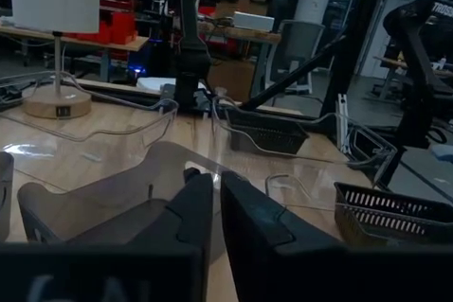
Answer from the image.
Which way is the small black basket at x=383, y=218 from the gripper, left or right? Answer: right
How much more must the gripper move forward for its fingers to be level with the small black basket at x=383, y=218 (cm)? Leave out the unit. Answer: 24.5
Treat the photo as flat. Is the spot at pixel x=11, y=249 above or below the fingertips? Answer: below
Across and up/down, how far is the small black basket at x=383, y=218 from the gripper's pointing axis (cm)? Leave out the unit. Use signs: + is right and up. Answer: [24.1, -18.7]
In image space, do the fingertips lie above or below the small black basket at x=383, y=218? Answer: above
